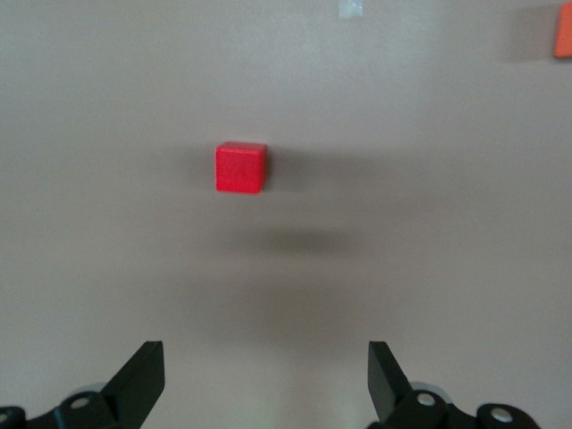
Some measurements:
Let me know the depth of point (111, 114). (in inches) Tell me briefly. That's 16 in.
What is the depth value of point (316, 401) (inches)? Tell me briefly. Estimated at 21 in.
Checking: how far is point (189, 96) from my camera right now (inches)? Tell me briefly. Point (189, 96) sits about 15 in away.
